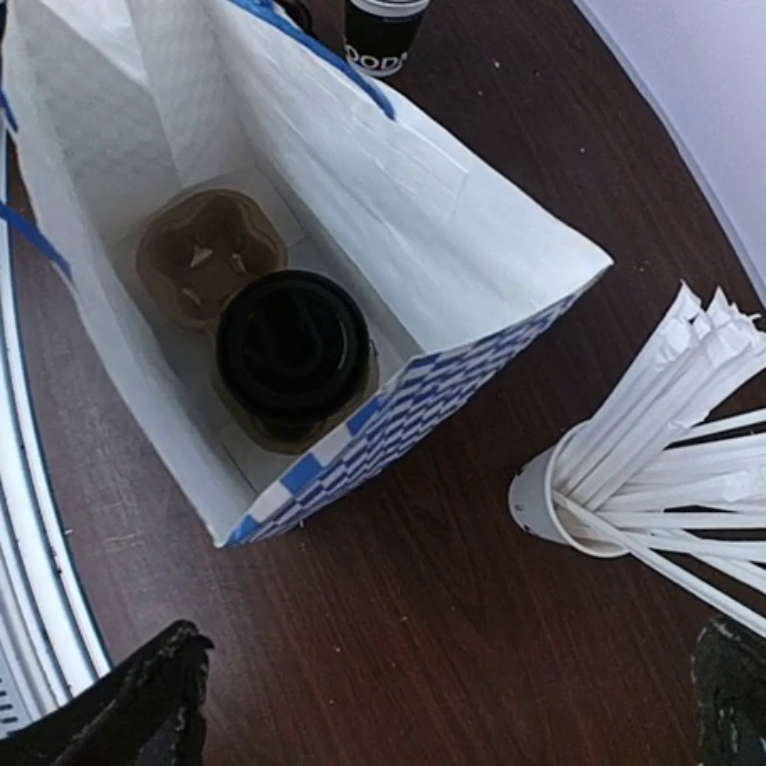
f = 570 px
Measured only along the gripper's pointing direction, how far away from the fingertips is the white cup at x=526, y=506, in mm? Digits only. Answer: 250
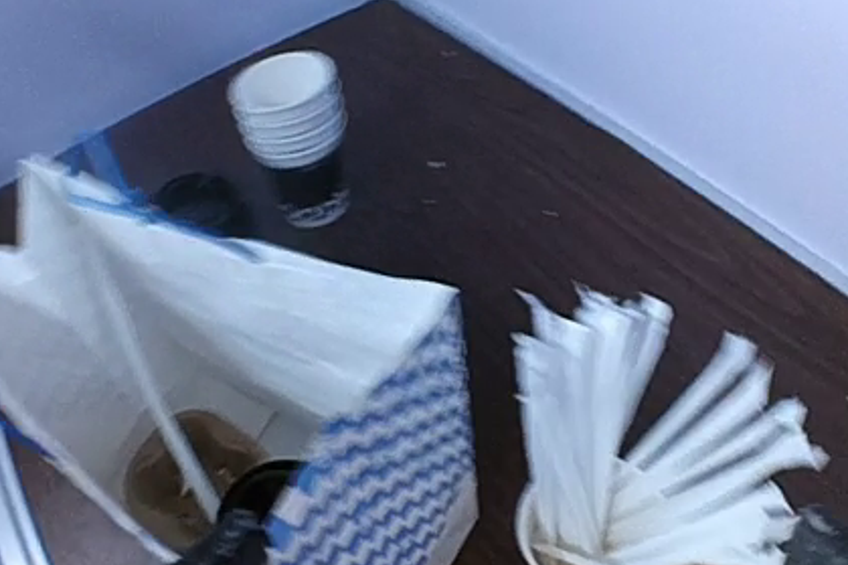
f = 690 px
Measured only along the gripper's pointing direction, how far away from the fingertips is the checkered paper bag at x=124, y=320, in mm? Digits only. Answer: 262
